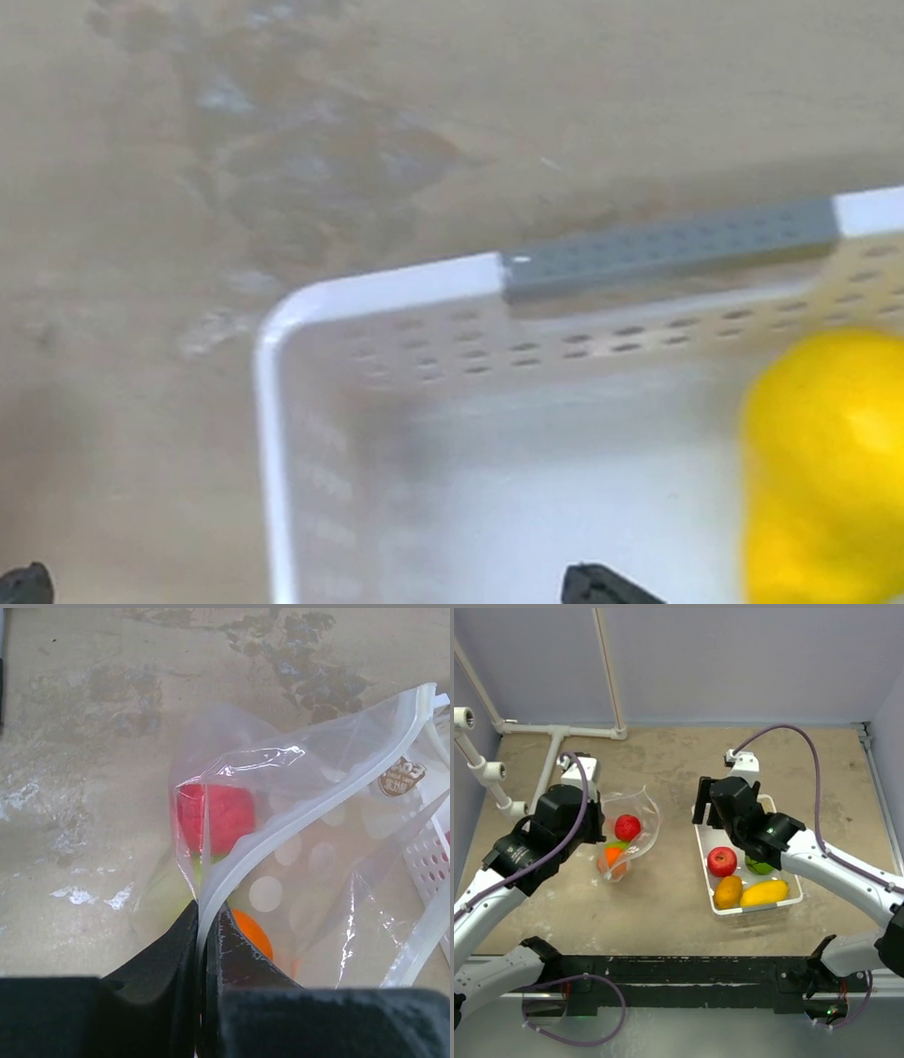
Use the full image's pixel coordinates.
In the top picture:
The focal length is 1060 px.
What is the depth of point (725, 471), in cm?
31.8
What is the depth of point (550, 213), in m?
0.347
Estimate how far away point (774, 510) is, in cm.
28.1
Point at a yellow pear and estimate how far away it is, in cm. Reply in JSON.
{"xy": [890, 471], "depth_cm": 24.9}
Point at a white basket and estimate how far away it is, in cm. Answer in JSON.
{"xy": [341, 301], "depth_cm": 26.8}
